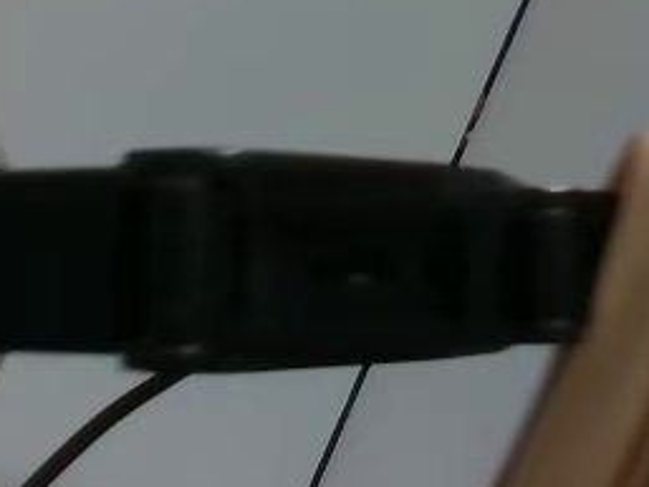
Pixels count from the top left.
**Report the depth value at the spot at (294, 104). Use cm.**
Looks like 77.5 cm.

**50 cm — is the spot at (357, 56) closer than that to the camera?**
No

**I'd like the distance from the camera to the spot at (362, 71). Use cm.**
77.8 cm or so.

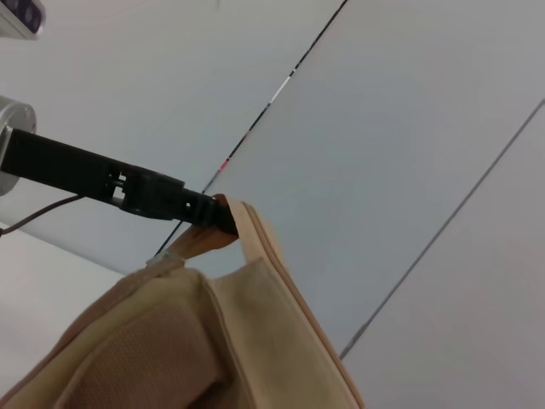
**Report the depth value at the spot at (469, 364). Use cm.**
Looks like 44.3 cm.

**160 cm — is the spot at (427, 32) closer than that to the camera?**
Yes

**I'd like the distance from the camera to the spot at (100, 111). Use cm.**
71.5 cm or so.

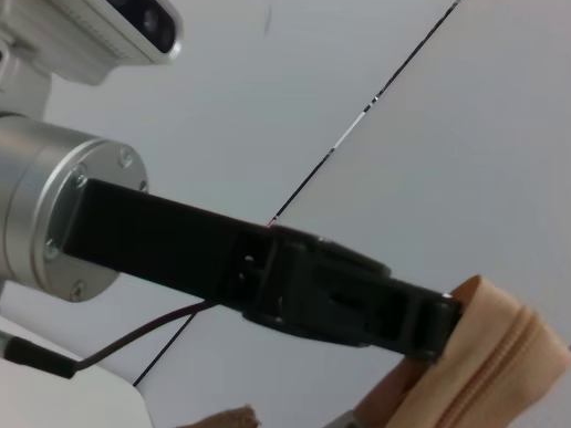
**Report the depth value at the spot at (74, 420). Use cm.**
Looks like 64.9 cm.

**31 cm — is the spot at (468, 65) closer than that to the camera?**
No

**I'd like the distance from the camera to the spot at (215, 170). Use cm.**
75.9 cm or so.

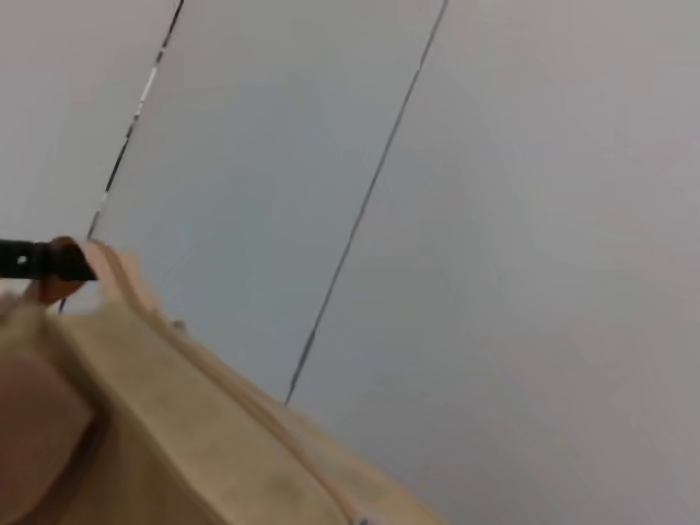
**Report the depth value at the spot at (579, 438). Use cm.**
Looks like 43.9 cm.

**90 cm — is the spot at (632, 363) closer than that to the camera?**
Yes

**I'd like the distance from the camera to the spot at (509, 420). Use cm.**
47.0 cm or so.

